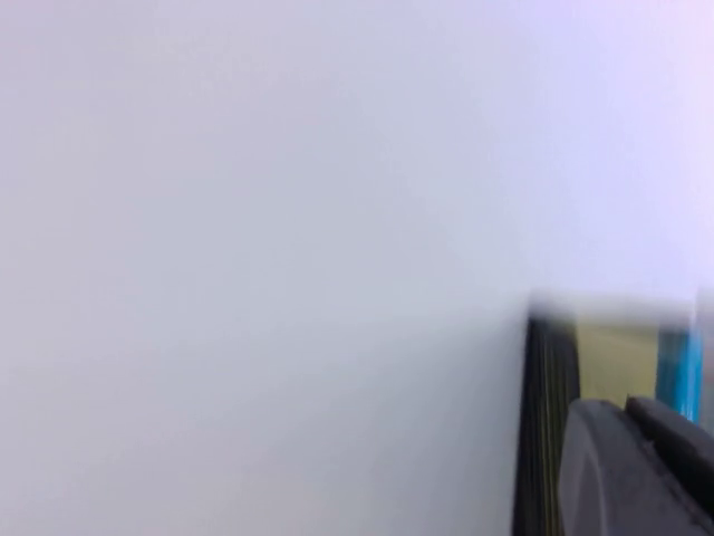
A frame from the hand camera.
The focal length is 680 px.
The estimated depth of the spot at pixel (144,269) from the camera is forty-two centimetres.
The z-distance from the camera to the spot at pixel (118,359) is forty-two centimetres.
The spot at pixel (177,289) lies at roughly forty-two centimetres from the camera.
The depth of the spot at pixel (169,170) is forty-two centimetres.
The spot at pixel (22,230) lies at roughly forty centimetres from the camera.
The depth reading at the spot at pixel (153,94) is forty-one centimetres.
